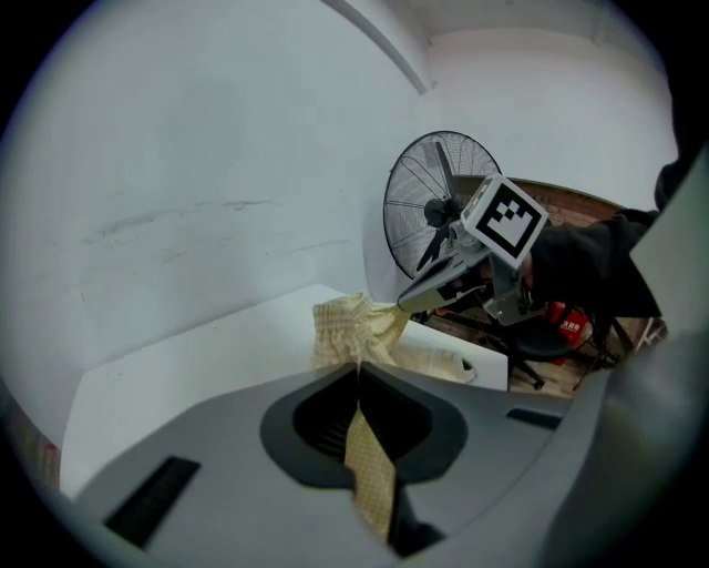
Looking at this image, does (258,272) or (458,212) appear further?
(458,212)

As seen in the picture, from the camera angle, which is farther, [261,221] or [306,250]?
[306,250]

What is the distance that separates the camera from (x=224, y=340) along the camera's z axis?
31.5 cm

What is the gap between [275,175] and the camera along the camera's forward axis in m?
0.418

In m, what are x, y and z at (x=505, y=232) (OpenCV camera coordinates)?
(0.137, -0.046, 0.118)

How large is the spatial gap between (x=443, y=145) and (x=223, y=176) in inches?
32.85

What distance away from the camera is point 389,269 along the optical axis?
1046 mm

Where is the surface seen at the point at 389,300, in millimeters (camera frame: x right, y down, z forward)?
(235, 114, 1126)

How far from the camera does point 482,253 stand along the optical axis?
0.138m

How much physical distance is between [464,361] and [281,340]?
37.2 centimetres

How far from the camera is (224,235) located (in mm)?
363

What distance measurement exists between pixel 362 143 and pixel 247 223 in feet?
2.057

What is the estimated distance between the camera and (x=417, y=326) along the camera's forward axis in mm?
376

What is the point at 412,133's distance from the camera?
938 mm

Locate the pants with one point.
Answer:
[352,331]

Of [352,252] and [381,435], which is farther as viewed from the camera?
[352,252]

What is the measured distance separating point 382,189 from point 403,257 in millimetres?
400

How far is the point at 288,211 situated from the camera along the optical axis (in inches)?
19.05
